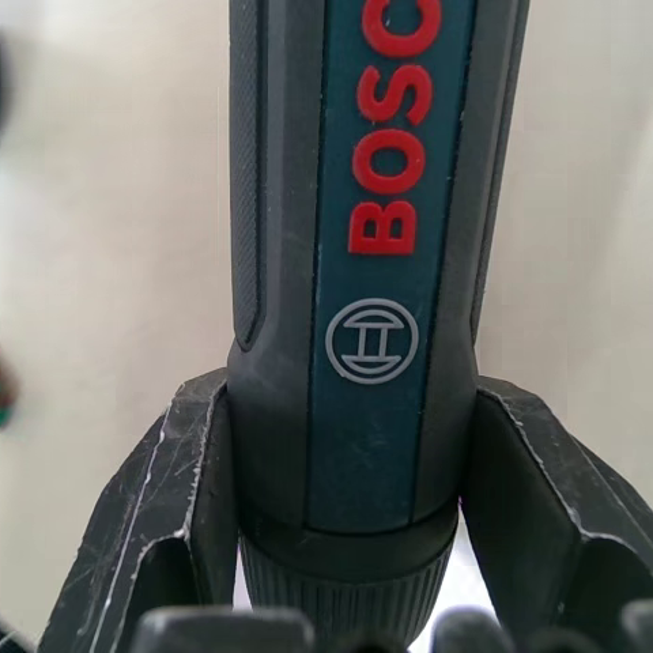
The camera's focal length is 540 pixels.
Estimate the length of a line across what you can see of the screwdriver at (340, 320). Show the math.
Real span ≈ 3.2 cm
Endpoints: (236, 320), (477, 322)
Span in pixels = √((477 − 236)² + (322 − 320)²) = 241 px
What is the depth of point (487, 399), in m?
0.079
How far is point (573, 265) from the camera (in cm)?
10.8
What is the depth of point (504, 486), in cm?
7.2
